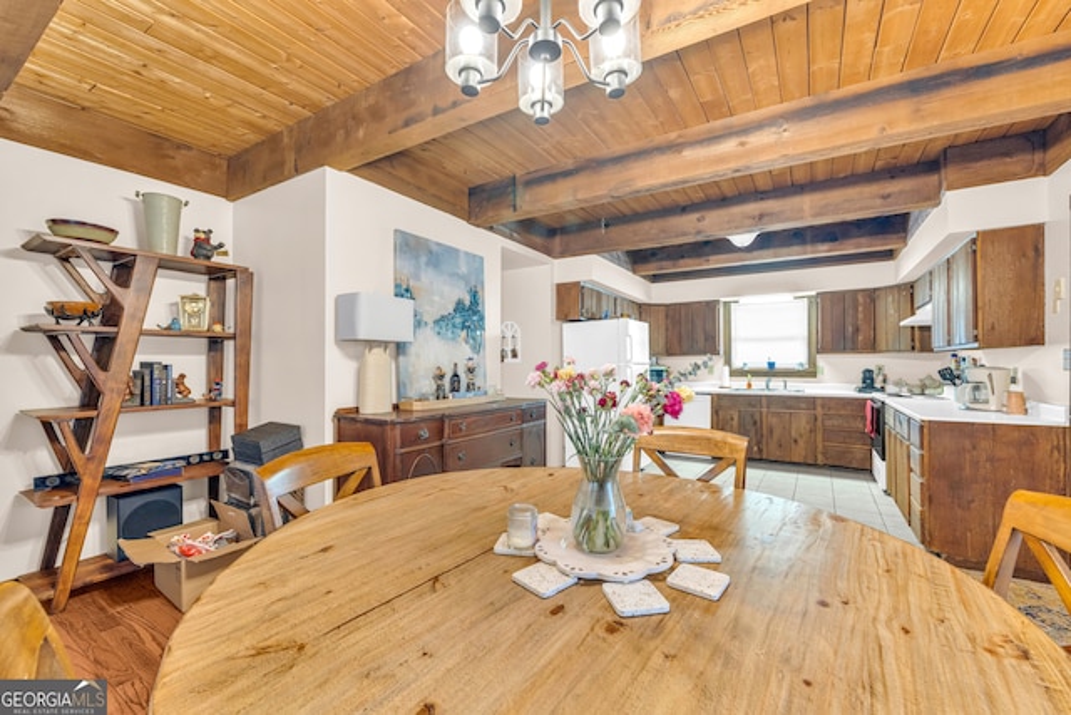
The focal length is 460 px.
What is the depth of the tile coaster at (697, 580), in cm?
91.4
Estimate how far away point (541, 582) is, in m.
0.93
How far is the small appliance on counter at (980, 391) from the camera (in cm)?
305.1
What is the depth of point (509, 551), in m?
1.06
